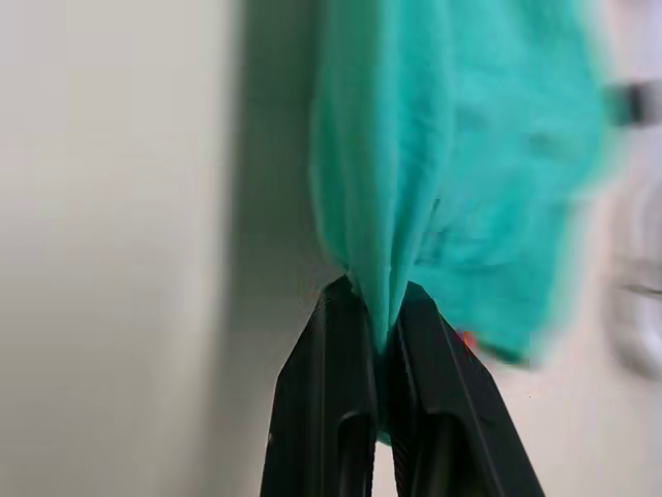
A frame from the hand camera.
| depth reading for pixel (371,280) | 7 cm. |
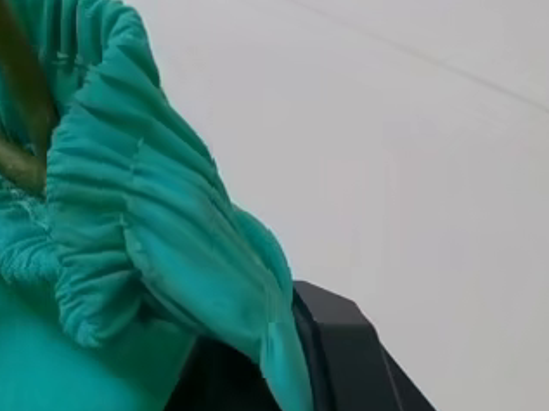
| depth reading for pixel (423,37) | 30 cm. |
